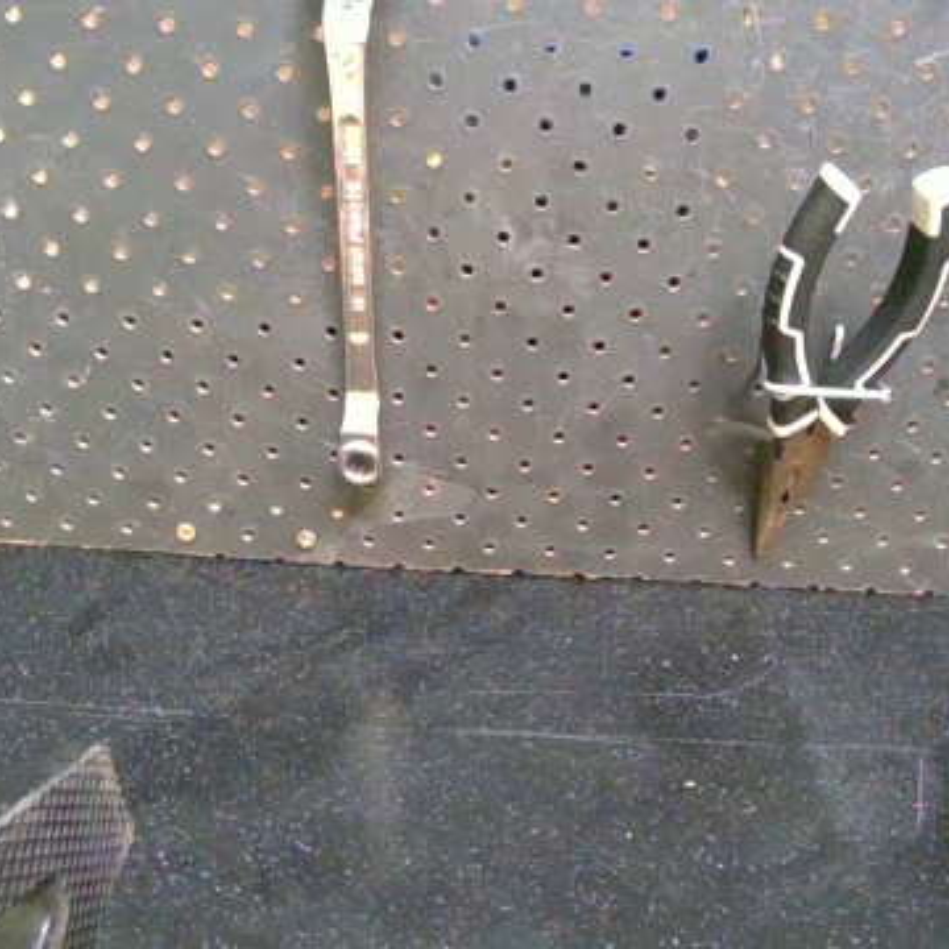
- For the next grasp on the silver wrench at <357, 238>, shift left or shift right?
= left
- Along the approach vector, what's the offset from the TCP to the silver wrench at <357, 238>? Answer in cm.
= 23.5
